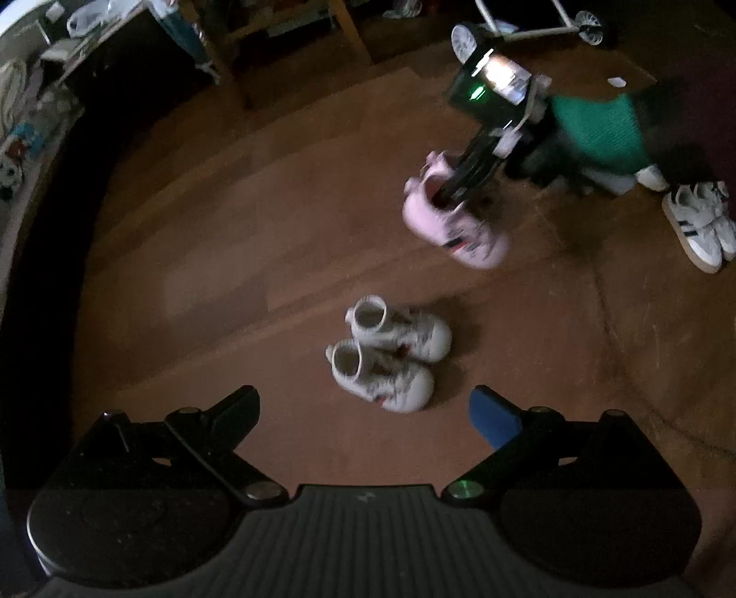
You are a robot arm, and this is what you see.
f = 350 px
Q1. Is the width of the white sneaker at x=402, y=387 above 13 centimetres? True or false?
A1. False.

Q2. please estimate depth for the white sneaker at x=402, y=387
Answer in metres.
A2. 0.423 metres.

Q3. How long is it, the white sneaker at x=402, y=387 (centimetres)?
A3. 13.9 centimetres.

